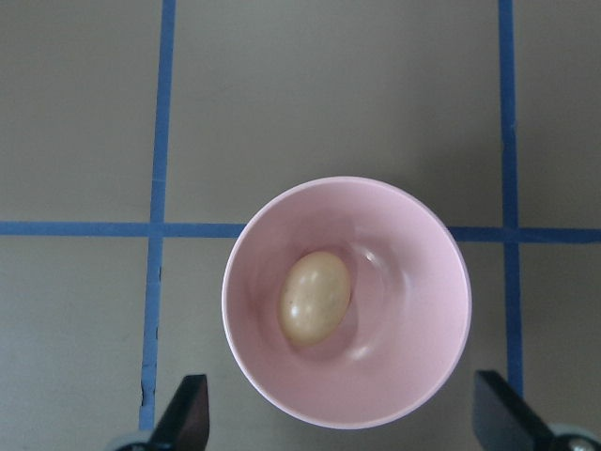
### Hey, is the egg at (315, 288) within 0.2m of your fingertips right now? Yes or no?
Yes.

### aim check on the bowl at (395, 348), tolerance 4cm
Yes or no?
No.

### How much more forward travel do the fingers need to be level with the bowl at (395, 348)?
104mm more.

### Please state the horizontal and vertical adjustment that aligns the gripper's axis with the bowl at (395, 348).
Move 44mm right and 28mm down.

